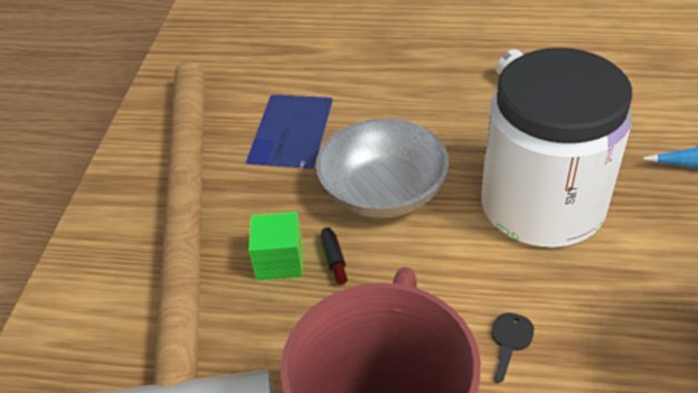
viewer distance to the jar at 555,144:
435 mm
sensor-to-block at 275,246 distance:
473 mm
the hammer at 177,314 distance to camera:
447 mm
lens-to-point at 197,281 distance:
475 mm
